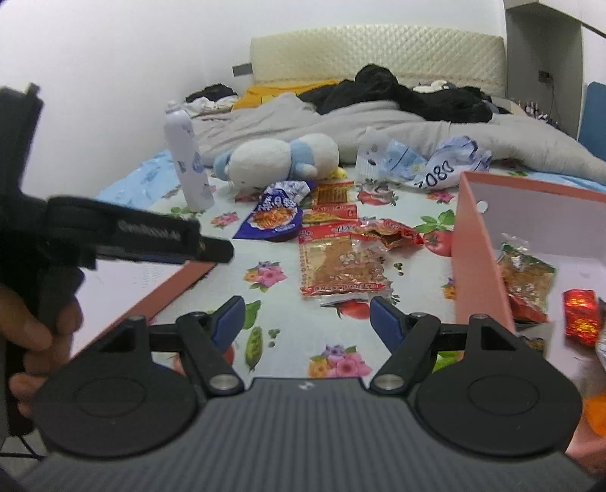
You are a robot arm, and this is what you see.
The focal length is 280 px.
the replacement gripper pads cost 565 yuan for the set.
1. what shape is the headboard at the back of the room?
it's a wide rectangle with rounded top corners.
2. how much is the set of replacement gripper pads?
565 yuan
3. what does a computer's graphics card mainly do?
it mainly handles drawing images and video for the screen.
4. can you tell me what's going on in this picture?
a black gripper points at a table with a fruit-and-flower cover and some snack packets on it, with an open pink box on the right and a messy bed behind.
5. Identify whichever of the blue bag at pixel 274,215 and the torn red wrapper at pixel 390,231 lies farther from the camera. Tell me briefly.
The blue bag is further away.
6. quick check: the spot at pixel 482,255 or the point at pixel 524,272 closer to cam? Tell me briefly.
Closer: the spot at pixel 482,255
